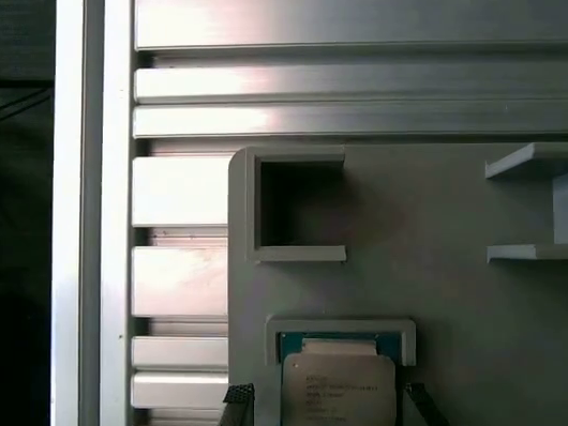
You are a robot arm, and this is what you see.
Please tell me the depth of the spot at x=525, y=86 as seen from the camera.
About 18.1 centimetres

Find the distance between the spot at x=531, y=74 and the camera.
About 18.1 centimetres

I'd like the distance from the camera to the spot at x=511, y=74.
About 18.2 centimetres

So how far away from us is the spot at x=70, y=287 in this picture?
About 19.2 centimetres

Find the distance between the spot at x=329, y=56 and the camera.
About 19.2 centimetres

So how far away from us is the spot at x=214, y=287 in this picture?
About 18.7 centimetres

